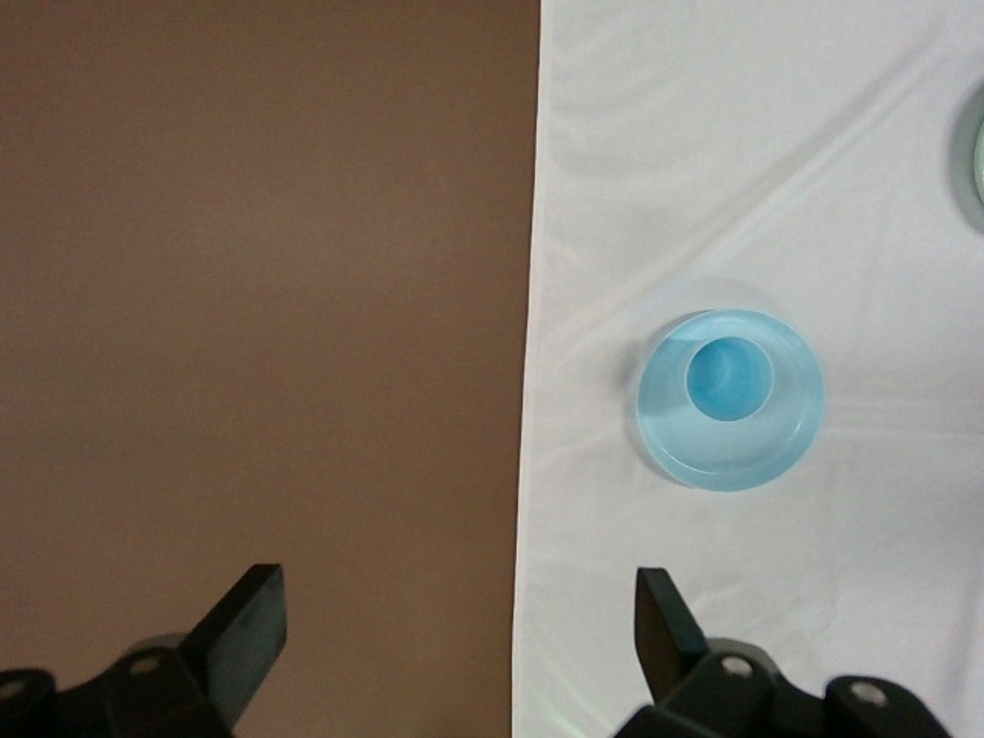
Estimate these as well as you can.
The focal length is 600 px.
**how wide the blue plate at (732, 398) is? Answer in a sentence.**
That'd be about 188mm.

